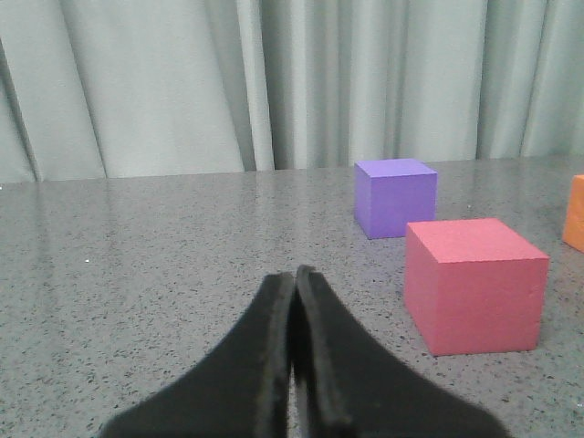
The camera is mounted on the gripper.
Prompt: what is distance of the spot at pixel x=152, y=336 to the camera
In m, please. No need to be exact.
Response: 0.28 m

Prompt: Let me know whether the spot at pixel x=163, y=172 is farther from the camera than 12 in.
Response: yes

